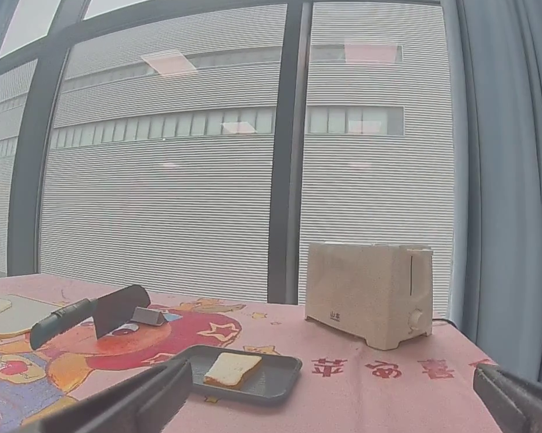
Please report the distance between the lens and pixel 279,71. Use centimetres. 115.6 cm
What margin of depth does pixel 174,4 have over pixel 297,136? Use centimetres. 24.4 cm
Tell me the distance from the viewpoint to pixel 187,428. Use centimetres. 23.7 cm
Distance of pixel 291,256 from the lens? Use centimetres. 103.0 cm
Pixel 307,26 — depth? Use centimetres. 109.0 cm
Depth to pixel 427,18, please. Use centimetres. 97.7 cm
